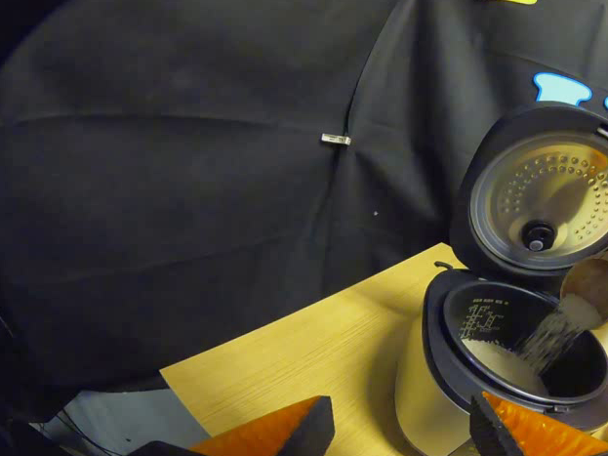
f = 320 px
Question: How far into the scene is the spot at (429, 239), counting from the camera in inches? Roughly is fine.
Answer: I'd say 34 inches.

Question: Which is more close to camera, the spot at (355, 262) or the spot at (559, 177)?
Answer: The spot at (559, 177), by the look of it.

Question: Is distance camera to the spot at (207, 426) smaller than 20 inches? (Y/N)
Answer: Y

Question: Which of these two is further from the camera: the spot at (392, 361), the spot at (364, 228)?
Answer: I'd go with the spot at (364, 228).

Question: What depth does the camera see the spot at (365, 137) at in inches? Roughly is fine.
Answer: I'd say 38 inches.

Question: Any idea how far the spot at (392, 361) is from the spot at (365, 137) in inches? Roughly is fine.
Answer: approx 31 inches

